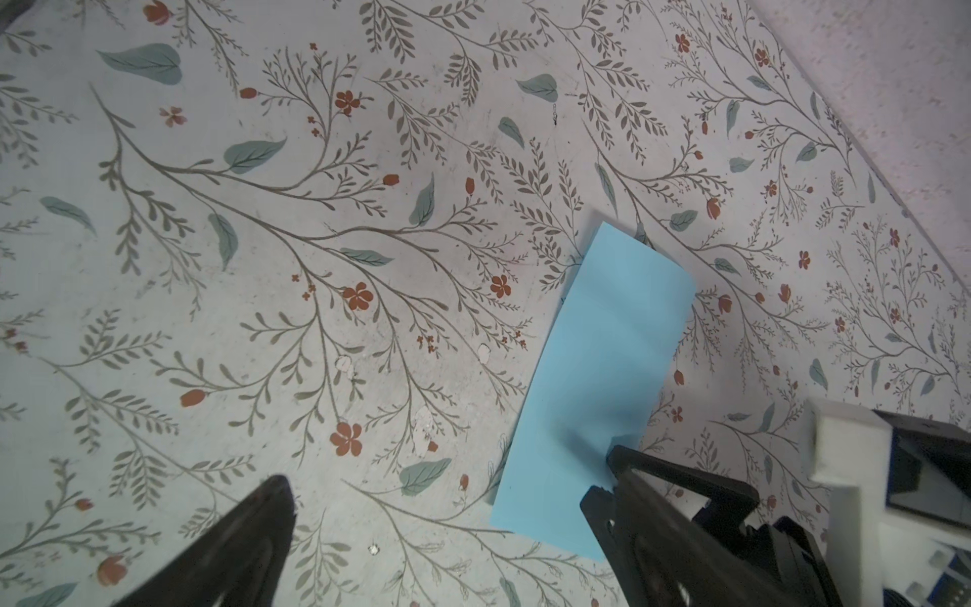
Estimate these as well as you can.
required lateral move for the blue paper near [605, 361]: right
